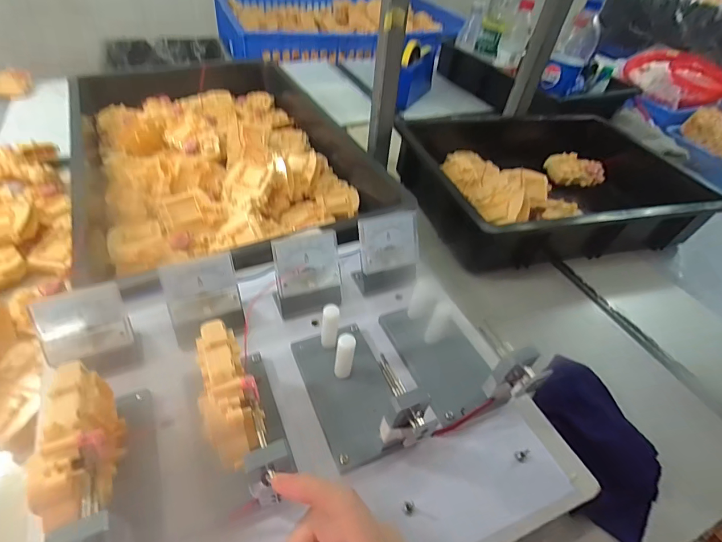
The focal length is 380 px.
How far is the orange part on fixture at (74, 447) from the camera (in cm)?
25.6
